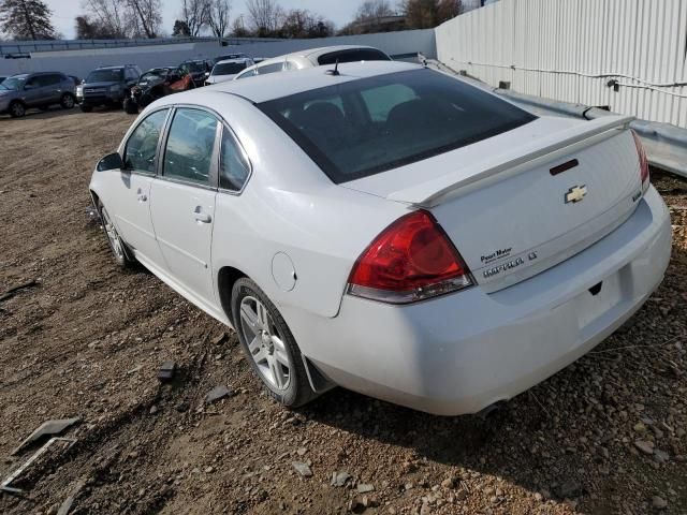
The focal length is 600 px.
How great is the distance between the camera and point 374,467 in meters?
2.63

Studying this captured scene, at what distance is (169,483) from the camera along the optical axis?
8.98 ft

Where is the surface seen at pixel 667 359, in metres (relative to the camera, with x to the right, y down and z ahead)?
(1.60, 0.51, 2.98)

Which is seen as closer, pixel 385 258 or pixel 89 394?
pixel 385 258

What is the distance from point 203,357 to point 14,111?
26064 mm

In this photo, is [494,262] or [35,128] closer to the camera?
[494,262]

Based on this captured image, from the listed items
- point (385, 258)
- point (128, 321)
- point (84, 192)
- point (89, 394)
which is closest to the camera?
point (385, 258)

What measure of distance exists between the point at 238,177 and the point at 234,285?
0.55 meters

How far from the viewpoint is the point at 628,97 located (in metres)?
6.93

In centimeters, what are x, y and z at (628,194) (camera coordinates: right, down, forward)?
(128, -28, 271)

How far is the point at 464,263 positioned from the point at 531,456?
957mm

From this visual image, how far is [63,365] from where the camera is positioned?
3936 millimetres

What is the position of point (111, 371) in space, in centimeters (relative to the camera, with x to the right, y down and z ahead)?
(-145, 71, 377)

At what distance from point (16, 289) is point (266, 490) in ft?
12.9

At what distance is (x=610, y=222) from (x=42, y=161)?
43.1 feet

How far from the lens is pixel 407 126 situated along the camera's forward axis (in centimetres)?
303

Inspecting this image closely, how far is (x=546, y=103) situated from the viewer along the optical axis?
268 inches

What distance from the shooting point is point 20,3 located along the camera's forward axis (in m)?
77.8

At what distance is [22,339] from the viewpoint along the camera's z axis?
441 centimetres

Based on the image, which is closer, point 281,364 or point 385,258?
point 385,258

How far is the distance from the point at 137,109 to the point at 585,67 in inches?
725

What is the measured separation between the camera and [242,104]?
315 cm

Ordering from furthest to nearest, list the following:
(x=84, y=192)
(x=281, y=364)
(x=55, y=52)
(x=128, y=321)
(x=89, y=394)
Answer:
1. (x=55, y=52)
2. (x=84, y=192)
3. (x=128, y=321)
4. (x=89, y=394)
5. (x=281, y=364)
